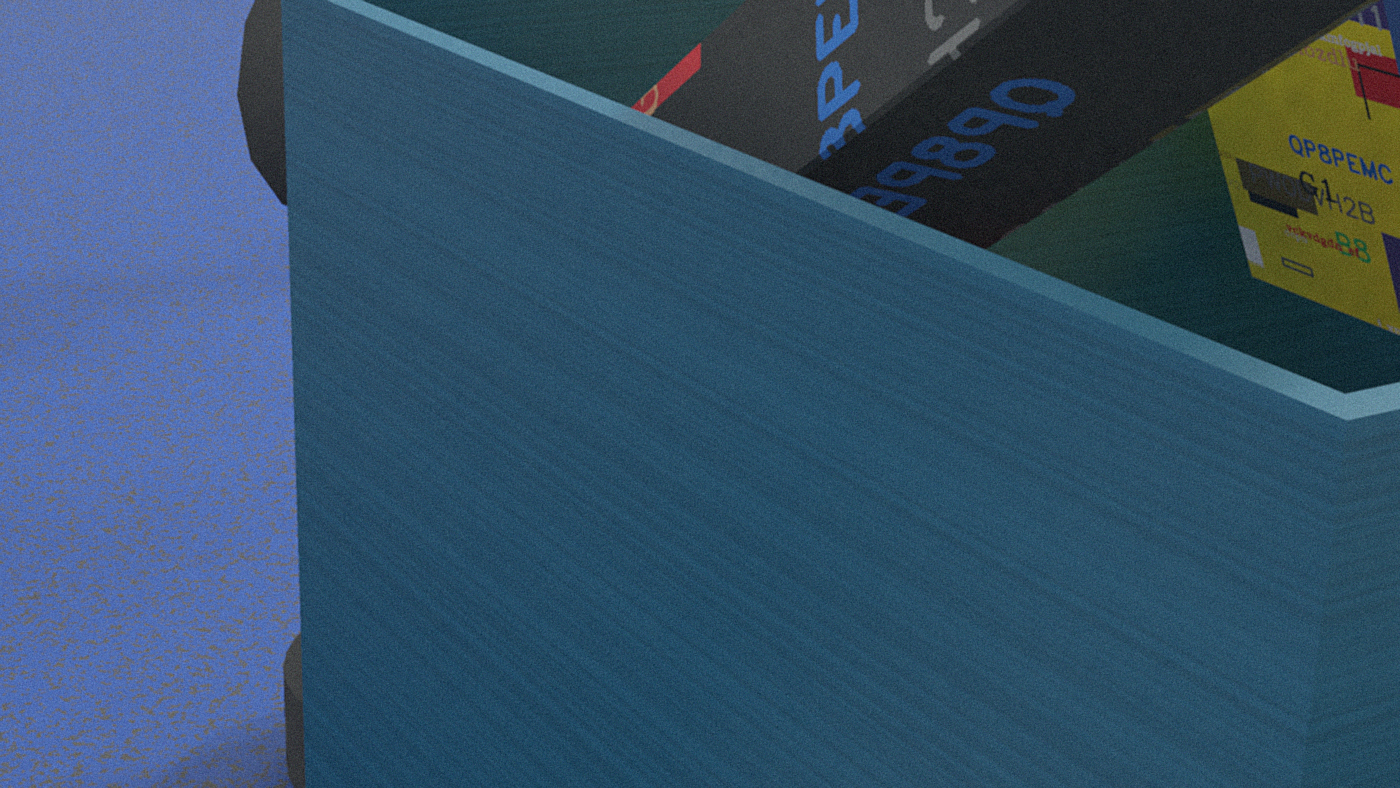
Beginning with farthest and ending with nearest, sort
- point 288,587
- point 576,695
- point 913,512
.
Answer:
point 288,587 > point 576,695 > point 913,512

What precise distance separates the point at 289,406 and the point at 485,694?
0.47 m

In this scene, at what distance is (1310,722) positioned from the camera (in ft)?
0.75

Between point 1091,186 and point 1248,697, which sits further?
point 1091,186

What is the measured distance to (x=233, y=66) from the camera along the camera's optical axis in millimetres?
1414

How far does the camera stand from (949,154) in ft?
1.15

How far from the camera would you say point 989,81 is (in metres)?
0.33

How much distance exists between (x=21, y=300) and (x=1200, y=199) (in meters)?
0.57

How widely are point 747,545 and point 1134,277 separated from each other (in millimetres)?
262

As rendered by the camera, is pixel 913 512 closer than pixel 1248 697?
No

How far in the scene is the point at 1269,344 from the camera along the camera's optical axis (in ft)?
1.93

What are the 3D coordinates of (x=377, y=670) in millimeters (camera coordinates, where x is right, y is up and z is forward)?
(-60, -52, 437)

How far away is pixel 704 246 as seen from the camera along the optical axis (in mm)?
313

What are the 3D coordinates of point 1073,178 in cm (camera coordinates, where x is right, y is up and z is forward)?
(5.7, 3.3, 35.9)

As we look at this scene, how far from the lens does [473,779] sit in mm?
407

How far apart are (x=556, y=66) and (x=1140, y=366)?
233 mm

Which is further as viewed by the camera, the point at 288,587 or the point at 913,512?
the point at 288,587

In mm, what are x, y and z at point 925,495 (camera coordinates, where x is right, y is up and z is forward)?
(27, -12, 279)

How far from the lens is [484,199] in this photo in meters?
0.37

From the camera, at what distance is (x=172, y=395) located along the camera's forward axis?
0.86 metres

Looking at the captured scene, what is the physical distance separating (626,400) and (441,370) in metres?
0.06

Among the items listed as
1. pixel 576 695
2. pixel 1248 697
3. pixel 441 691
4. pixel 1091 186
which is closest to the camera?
pixel 1248 697

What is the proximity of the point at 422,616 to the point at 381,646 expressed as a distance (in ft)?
0.07
